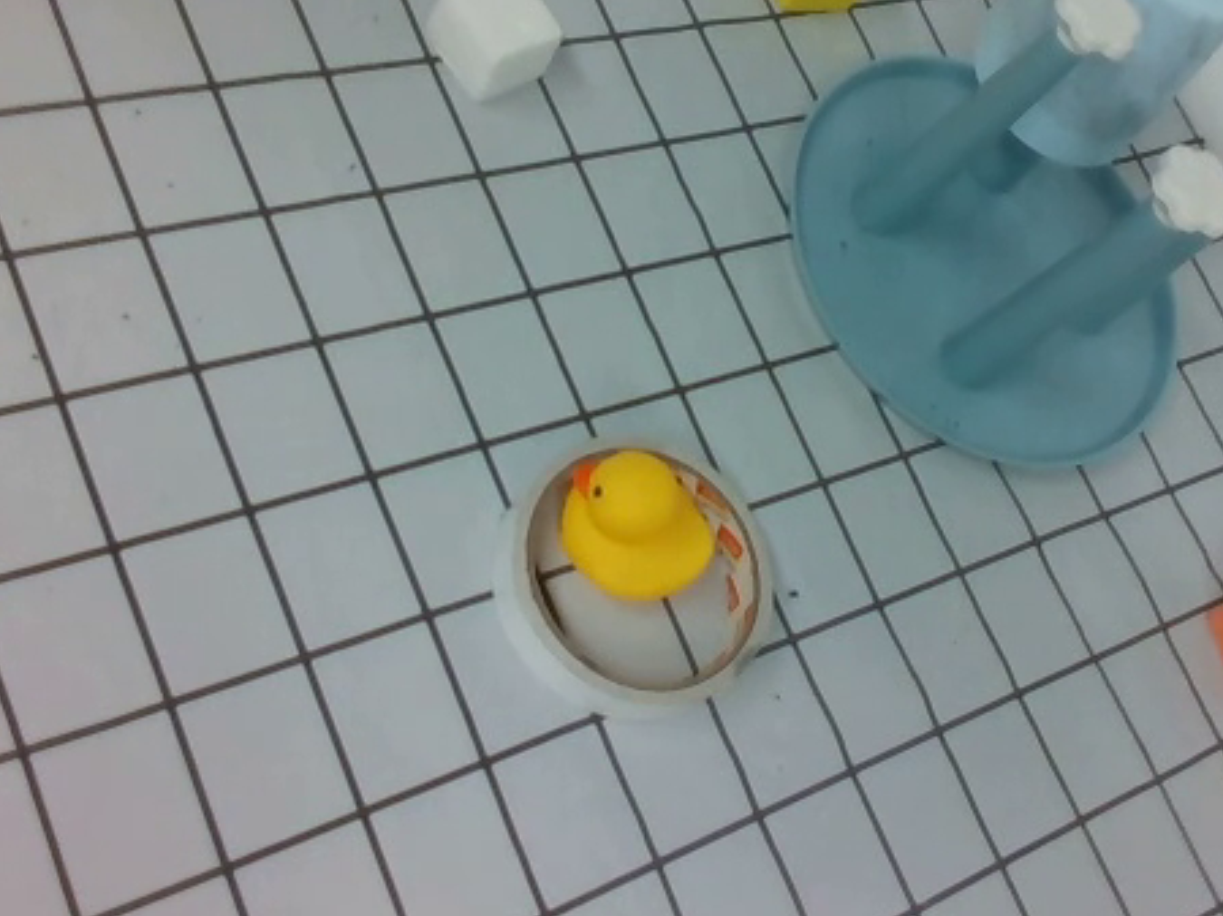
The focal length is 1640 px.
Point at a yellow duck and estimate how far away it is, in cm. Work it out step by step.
Location: (640, 536)
Edge pixels: (572, 561), (690, 494)
Size in the image = √((690 - 572)² + (561 - 494)²) = 136 px
True size ≈ 4.3 cm
Depth = focal length · true size / size in the image = 1640 · 4.3 / 136 = 51.9 cm
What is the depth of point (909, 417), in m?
0.624
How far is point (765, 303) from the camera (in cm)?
61.8
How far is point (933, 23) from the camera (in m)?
0.725
